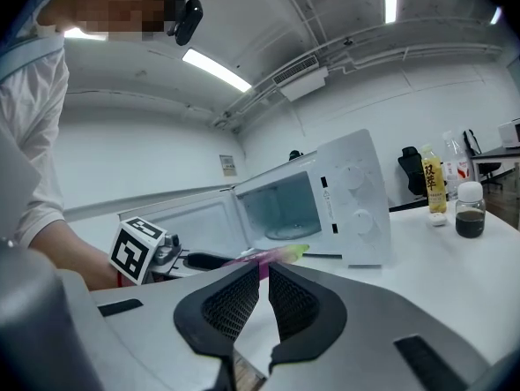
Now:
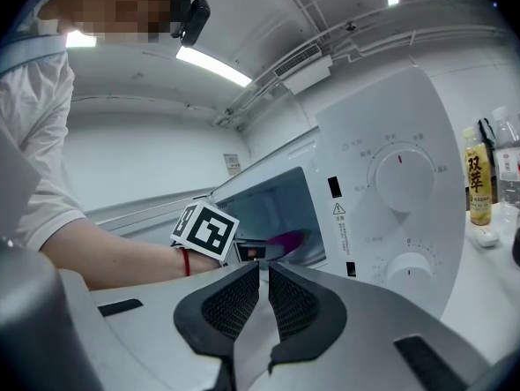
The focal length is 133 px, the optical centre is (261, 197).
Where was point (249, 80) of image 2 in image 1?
[249, 86]
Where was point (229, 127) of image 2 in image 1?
[226, 129]
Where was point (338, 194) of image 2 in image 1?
[325, 185]
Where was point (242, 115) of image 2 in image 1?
[239, 118]
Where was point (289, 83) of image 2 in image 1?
[286, 90]
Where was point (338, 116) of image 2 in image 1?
[327, 149]
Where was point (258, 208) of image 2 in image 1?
[264, 202]
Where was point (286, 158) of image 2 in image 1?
[298, 165]
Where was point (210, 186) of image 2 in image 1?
[205, 186]
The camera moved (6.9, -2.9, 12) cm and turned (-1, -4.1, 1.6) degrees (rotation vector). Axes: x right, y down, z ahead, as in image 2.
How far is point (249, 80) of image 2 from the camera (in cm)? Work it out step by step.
Same point in image 1: (249, 86)
Lens distortion: too large to triangulate
Depth ~ 172.0 cm
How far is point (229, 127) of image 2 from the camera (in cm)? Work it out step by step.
Same point in image 1: (226, 129)
Lens distortion: too large to triangulate
Depth ~ 321.9 cm
